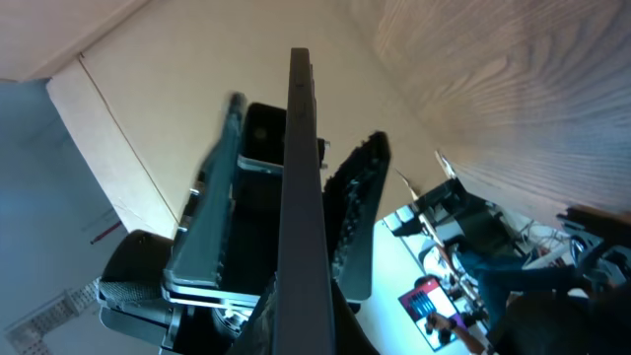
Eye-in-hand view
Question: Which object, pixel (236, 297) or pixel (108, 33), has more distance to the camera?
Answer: pixel (108, 33)

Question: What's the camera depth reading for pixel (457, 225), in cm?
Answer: 340.0 centimeters

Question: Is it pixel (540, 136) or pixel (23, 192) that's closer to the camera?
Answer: pixel (540, 136)

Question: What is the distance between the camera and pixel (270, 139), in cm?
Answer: 21.4 centimeters

